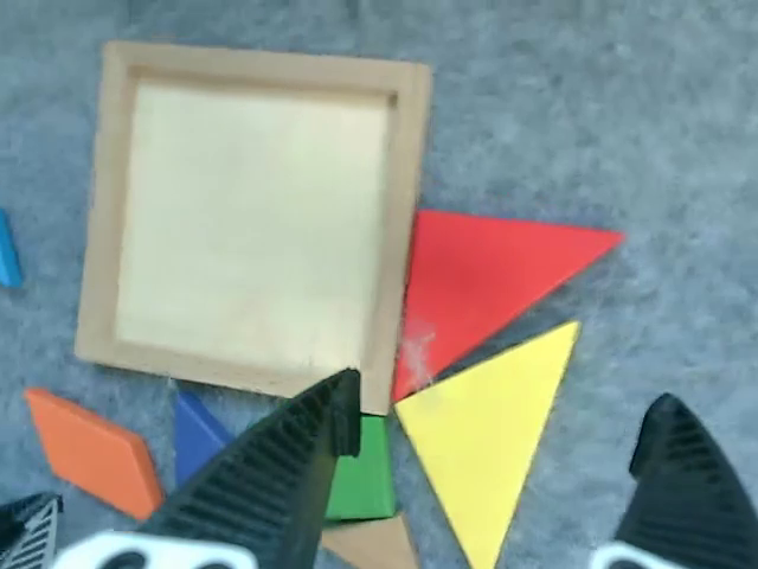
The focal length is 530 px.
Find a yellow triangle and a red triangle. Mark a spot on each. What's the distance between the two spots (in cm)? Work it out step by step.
Yellow triangle: pixel (486, 440), depth ~ 18.0 cm
Red triangle: pixel (486, 279), depth ~ 17.9 cm
Offset in the image plane ~ 5.4 cm
Depth offset = 18.0 - 17.9 = 0.1 cm
Straight-line distance = sqrt(offset in the image plane**2 + depth offset**2) = sqrt(5.4**2 + 0.1**2) = 5.4 cm
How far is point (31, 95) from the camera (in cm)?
21.4
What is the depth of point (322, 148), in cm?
19.4
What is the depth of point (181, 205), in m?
0.203
